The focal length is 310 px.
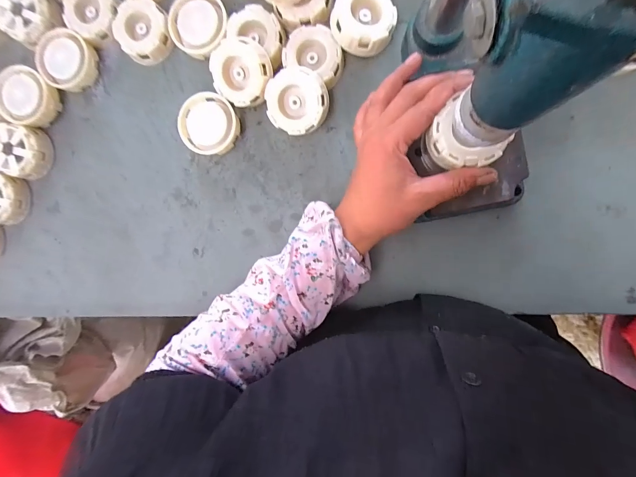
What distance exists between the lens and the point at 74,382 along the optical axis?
503 millimetres

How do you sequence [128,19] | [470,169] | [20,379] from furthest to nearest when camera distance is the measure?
[20,379], [128,19], [470,169]

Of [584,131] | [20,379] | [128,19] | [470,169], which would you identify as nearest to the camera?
[470,169]

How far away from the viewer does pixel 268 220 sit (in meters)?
0.35

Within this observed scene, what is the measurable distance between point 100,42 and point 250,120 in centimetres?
19.7

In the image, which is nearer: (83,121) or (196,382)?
(196,382)

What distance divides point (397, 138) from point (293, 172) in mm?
132

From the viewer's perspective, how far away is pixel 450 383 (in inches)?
7.70

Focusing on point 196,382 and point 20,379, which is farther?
point 20,379

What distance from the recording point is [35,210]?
0.38m

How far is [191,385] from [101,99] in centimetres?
34.7

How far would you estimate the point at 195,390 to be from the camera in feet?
0.76

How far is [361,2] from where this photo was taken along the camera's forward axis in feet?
0.98

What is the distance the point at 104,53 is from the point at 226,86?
0.557 ft

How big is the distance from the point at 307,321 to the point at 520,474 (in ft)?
0.57

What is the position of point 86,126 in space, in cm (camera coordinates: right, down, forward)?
(-27.5, -13.3, 36.6)

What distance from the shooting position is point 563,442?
0.18m

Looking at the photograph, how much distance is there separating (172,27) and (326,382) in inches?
15.18

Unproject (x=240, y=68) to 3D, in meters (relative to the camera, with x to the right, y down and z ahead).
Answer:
(-0.079, -0.174, 0.316)

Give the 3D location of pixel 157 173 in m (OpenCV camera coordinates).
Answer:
(-0.185, -0.076, 0.357)

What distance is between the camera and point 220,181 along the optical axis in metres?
0.35

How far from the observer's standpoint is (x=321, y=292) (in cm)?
27.9

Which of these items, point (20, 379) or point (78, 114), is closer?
point (78, 114)
